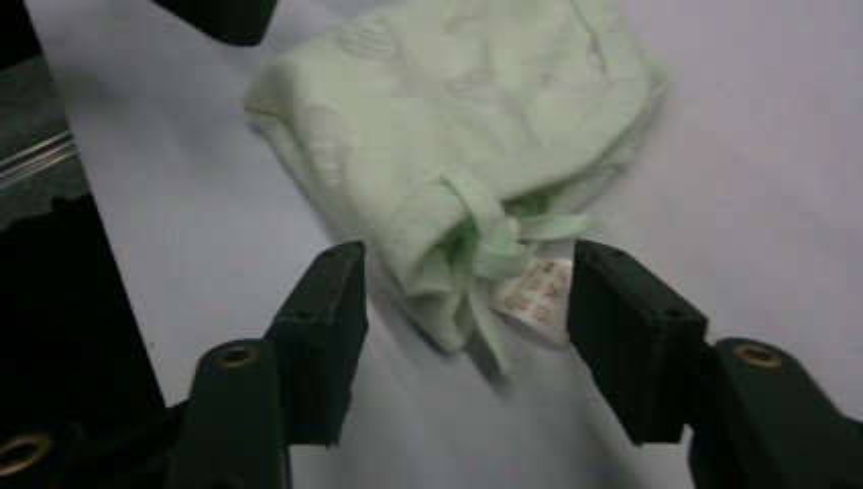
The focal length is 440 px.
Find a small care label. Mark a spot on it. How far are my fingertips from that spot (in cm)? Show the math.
Where the fingertips would meet: at (465, 269), depth ≈ 11.2 cm
Small care label: at (536, 294), depth ≈ 11.7 cm
Ahead = object depth - fingertip depth = 11.7 - 11.2 = 0.5 cm
Right of the fingertips ≈ 1.9 cm
Down from the fingertips ≈ 0.7 cm
Distance = √(ahead² + right² + down²) = √(0.5² + 1.9² + 0.7²) = 2.1 cm
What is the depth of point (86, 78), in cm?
18.0
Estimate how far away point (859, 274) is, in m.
0.114
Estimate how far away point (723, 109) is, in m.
0.145
